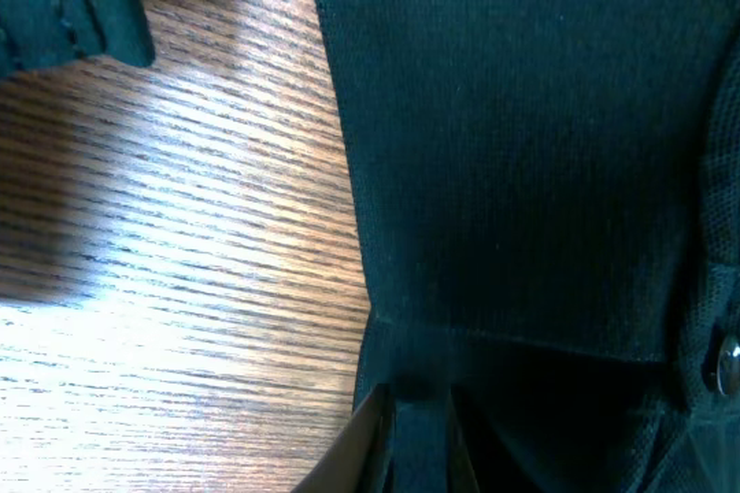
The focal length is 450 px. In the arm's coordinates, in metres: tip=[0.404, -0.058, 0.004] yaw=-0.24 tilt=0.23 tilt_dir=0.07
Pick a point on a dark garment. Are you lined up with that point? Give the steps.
Dark garment: pixel (605, 156)
Going straight down, the gripper lands at: (415, 391)
Gap right in the image ~ 0.028 m
Gap up in the image ~ 0.054 m
Image right, in the arm's axes = (cos(yaw), sin(yaw)) = (cos(-0.24), sin(-0.24)) = (0.971, -0.238)
Image up, in the arm's axes = (-sin(yaw), cos(yaw)) = (0.238, 0.971)
Move = gap right * image right + gap up * image up = 0.028 * (0.971, -0.238) + 0.054 * (0.238, 0.971) = (0.040, 0.046) m
New position = tip + move = (0.404, -0.058) + (0.040, 0.046) = (0.444, -0.012) m
Length of the move = sqrt(0.040**2 + 0.046**2) = 0.061 m
Lined up (within 0.02 m)? 0.061 >= 0.02, so no
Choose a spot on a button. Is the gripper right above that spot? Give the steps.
Button: pixel (729, 364)
Going straight down, the gripper lands at: (415, 391)
Gap right in the image ~ 0.050 m
Gap up in the image ~ 0.020 m
Image right, in the arm's axes = (cos(yaw), sin(yaw)) = (cos(-0.24), sin(-0.24)) = (0.971, -0.238)
Image up, in the arm's axes = (-sin(yaw), cos(yaw)) = (0.238, 0.971)
Move = gap right * image right + gap up * image up = 0.050 * (0.971, -0.238) + 0.020 * (0.238, 0.971) = (0.053, 0.008) m
New position = tip + move = (0.404, -0.058) + (0.053, 0.008) = (0.457, -0.050) m
Length of the move = sqrt(0.053**2 + 0.008**2) = 0.054 m
Lined up (within 0.02 m)? 0.054 >= 0.02, so no
